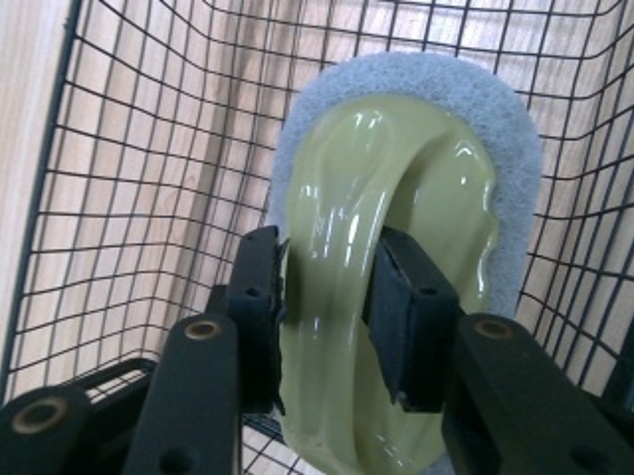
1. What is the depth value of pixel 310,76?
17.4cm
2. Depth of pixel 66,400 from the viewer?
5.7cm
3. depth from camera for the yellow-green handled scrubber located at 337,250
9.1cm
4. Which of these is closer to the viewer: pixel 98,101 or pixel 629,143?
pixel 629,143
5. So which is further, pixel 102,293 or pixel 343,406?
pixel 102,293
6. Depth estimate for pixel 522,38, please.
15.2cm
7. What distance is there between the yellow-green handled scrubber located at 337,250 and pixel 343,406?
3.3cm
